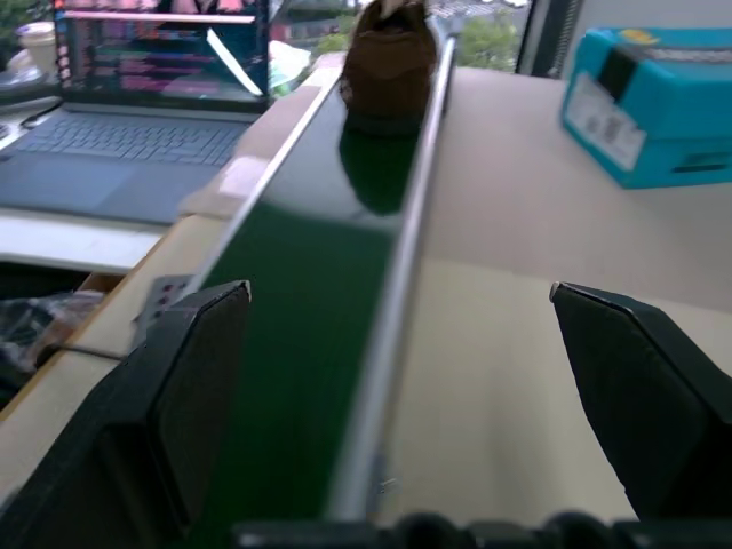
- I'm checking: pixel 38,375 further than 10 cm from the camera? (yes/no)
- yes
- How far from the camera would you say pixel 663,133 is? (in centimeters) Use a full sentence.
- The depth of pixel 663,133 is 34.4 cm.
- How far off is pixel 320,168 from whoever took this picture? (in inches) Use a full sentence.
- Pixel 320,168 is at a depth of 10.6 in.
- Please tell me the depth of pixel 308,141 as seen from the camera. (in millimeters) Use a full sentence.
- The z-distance from the camera to pixel 308,141 is 293 mm.
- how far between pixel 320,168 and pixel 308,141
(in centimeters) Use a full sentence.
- A string stretched from pixel 320,168 to pixel 308,141 would measure 3.6 cm.
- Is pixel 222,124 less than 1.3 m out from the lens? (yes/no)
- yes
